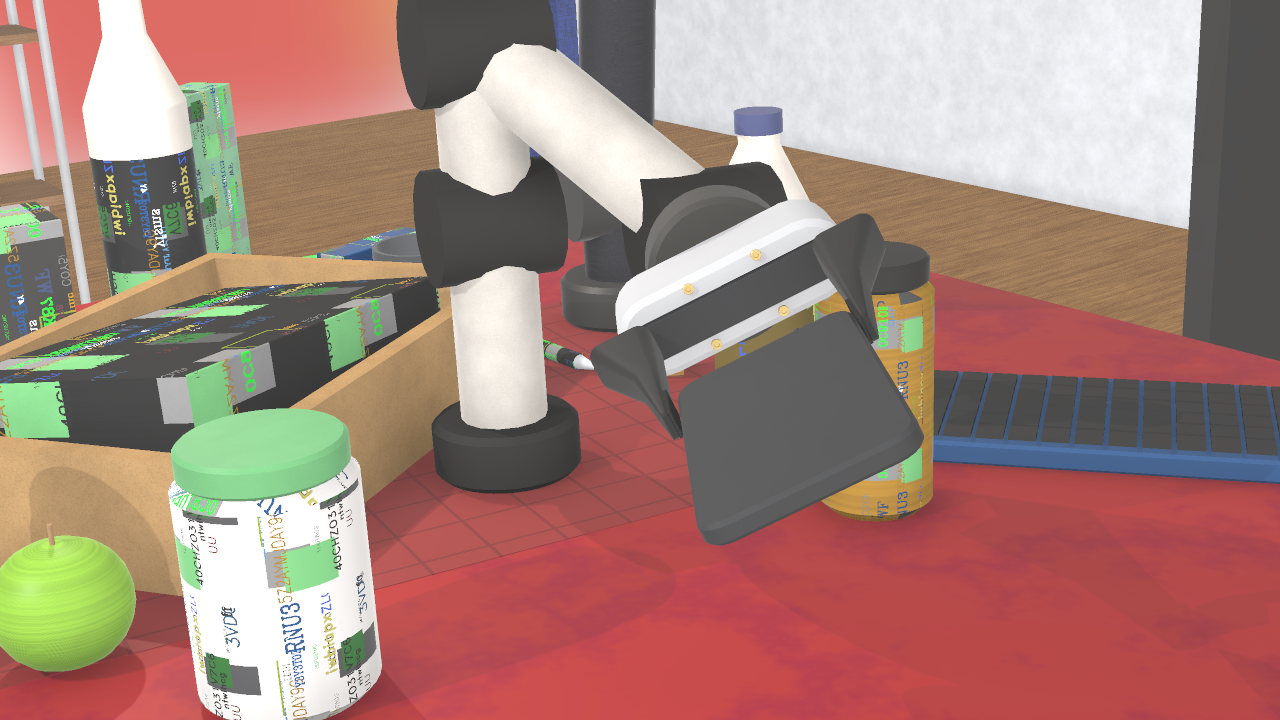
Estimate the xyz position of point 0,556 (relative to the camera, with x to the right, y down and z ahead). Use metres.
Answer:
(-0.347, 0.107, 0.896)

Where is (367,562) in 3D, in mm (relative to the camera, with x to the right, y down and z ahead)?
(-122, 91, 742)

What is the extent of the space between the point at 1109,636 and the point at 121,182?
0.800 metres

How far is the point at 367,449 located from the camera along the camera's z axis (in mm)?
966

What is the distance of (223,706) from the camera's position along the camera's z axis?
728 millimetres

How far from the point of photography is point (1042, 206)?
13.945 feet

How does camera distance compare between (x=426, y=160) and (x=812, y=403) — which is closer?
(x=812, y=403)

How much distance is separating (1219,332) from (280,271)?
5.502 feet

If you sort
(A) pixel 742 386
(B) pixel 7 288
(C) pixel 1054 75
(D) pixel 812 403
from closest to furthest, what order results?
(D) pixel 812 403 < (A) pixel 742 386 < (B) pixel 7 288 < (C) pixel 1054 75

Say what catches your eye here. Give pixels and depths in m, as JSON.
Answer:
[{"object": "box", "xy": [204, 360], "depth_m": 0.903}]

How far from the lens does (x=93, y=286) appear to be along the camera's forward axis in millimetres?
3947

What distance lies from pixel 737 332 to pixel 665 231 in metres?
0.075

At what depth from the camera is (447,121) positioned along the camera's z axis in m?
0.922

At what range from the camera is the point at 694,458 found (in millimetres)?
566

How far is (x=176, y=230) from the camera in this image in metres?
1.249

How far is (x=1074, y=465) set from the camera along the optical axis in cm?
95.9

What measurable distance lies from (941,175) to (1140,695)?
3.996 m
